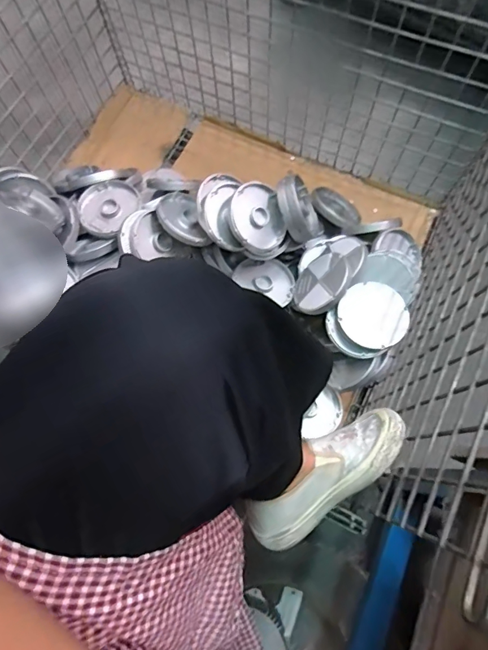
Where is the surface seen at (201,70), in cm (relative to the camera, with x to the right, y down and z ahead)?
(-10.9, -65.1, 107.8)

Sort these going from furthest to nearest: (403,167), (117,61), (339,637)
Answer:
(117,61)
(403,167)
(339,637)

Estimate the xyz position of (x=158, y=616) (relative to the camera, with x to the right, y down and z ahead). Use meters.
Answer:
(-0.059, 0.203, 0.293)

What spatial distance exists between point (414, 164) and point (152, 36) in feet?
2.377

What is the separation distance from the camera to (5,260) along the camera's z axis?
53.73 inches

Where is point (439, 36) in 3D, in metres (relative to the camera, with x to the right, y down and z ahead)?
(0.345, -0.511, 0.745)

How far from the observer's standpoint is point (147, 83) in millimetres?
1232

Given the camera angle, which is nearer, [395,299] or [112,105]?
[395,299]

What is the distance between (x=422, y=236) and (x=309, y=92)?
44.5 centimetres

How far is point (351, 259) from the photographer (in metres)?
0.880

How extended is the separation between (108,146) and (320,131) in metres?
0.586

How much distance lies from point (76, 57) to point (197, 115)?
13.21 inches

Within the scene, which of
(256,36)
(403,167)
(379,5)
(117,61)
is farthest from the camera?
(117,61)

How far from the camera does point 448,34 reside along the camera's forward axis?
2.416 ft

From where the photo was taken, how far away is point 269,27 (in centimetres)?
89.7

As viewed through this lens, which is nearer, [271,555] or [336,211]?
[271,555]

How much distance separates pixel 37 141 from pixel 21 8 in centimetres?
26.2

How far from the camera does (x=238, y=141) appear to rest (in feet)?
3.875

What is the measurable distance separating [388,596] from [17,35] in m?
1.372

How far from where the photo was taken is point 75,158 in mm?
1138

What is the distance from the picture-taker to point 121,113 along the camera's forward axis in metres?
1.208

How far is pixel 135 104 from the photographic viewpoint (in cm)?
123.0

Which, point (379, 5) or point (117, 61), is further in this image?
point (117, 61)
